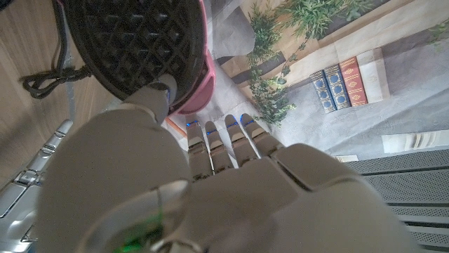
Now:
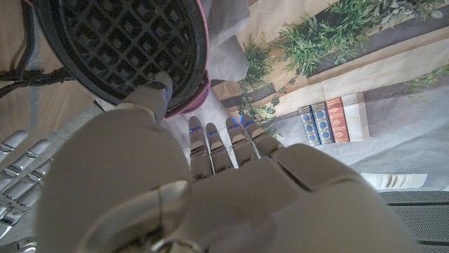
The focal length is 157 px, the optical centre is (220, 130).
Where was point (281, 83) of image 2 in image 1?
[291, 50]
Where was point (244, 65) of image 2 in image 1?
[251, 36]
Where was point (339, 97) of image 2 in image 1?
[354, 56]
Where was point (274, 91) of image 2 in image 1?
[284, 60]
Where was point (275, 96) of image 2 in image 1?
[285, 65]
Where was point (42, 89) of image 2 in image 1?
[75, 84]
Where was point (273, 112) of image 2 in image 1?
[285, 82]
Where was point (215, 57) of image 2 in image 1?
[221, 34]
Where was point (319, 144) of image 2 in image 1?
[335, 110]
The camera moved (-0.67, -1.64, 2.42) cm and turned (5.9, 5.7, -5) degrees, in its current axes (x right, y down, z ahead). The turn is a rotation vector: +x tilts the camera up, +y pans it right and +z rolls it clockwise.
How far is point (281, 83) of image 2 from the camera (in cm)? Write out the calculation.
In image 1: (291, 50)
Lens distortion: small, but non-square pixels can throw off triangulation
Depth ~ 39.2 cm
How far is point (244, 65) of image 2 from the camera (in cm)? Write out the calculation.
In image 1: (251, 36)
Lens distortion: small, but non-square pixels can throw off triangulation
Depth ~ 39.0 cm
